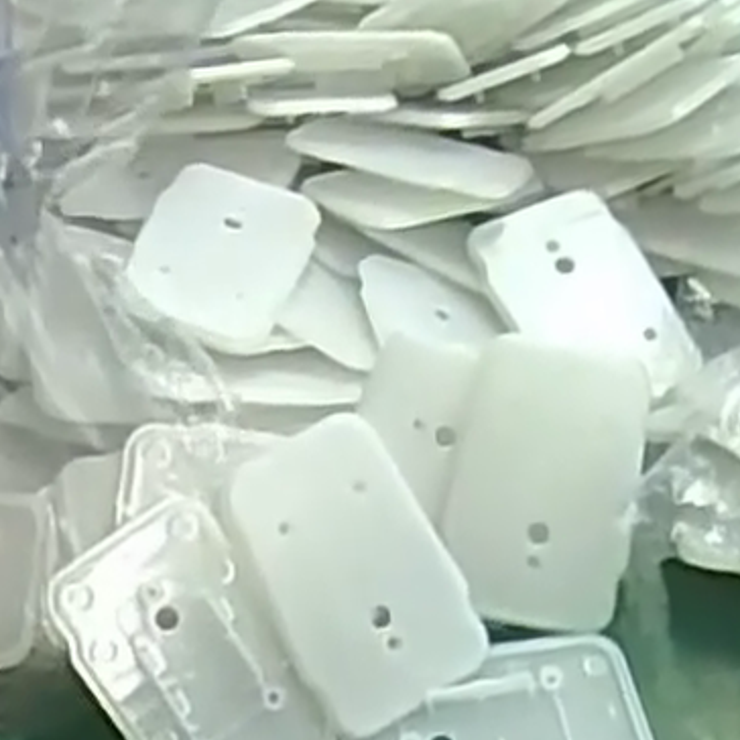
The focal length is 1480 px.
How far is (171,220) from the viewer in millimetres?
395

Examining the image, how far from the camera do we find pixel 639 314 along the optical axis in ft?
1.33

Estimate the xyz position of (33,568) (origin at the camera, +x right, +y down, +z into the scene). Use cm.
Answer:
(-8.1, 4.8, 35.7)

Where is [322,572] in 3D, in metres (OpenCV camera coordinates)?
(-0.011, 0.047, 0.351)

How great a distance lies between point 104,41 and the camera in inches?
17.56

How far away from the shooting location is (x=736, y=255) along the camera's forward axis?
39.2 centimetres

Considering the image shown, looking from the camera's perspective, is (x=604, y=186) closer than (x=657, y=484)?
No

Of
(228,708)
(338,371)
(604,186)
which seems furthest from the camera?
(604,186)

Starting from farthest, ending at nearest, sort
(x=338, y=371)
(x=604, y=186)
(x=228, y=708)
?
(x=604, y=186) → (x=338, y=371) → (x=228, y=708)

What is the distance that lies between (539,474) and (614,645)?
4.4 cm

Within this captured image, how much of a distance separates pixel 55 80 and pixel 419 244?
13.1 centimetres

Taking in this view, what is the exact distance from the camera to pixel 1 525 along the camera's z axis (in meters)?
0.37

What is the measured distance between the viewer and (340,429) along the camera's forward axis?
356mm

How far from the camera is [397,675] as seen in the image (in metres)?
0.35

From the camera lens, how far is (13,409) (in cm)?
40.1

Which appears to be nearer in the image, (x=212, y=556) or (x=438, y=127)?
(x=212, y=556)

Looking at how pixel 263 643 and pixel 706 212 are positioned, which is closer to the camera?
pixel 263 643

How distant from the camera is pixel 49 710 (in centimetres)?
35.5

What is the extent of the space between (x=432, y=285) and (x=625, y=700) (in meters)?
0.12

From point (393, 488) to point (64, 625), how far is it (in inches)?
3.26

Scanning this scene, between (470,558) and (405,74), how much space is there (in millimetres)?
151

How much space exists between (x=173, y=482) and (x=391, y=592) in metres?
0.06

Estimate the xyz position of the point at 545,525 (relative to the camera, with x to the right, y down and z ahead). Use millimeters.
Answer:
(42, 37, 363)
